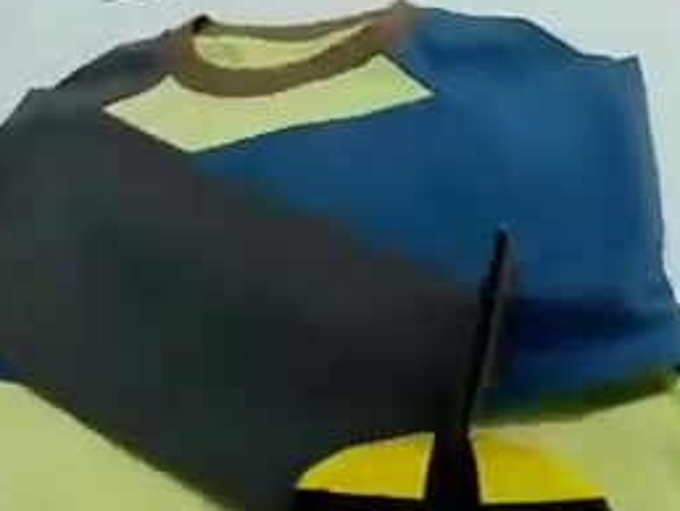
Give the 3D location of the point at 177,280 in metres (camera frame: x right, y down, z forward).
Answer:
(-0.055, 0.009, 0.182)

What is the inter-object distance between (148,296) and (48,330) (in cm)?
4.7

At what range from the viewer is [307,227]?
7.38 inches

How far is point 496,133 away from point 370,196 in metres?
0.053

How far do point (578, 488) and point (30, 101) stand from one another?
13.01 inches

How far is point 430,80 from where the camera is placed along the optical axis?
225 mm

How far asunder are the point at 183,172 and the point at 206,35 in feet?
0.377

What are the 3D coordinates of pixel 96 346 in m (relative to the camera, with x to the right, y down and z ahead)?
(-0.085, 0.033, 0.178)

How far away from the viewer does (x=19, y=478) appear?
15.8 cm

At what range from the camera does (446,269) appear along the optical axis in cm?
16.4

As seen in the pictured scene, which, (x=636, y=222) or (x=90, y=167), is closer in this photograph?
(x=636, y=222)

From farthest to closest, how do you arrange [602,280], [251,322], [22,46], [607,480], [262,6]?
[22,46], [262,6], [251,322], [602,280], [607,480]

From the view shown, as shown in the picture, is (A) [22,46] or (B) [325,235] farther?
(A) [22,46]

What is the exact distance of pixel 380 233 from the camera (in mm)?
180

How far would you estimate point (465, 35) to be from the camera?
0.236 m

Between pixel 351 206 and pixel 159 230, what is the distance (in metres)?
0.072

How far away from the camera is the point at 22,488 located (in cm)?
15.6

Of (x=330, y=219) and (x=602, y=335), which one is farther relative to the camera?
(x=330, y=219)

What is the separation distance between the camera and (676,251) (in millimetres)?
157

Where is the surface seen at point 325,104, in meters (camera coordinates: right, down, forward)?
(-0.007, -0.064, 0.231)

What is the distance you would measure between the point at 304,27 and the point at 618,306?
216 millimetres

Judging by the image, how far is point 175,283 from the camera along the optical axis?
0.182 meters

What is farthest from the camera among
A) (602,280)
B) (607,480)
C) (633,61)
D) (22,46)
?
(22,46)
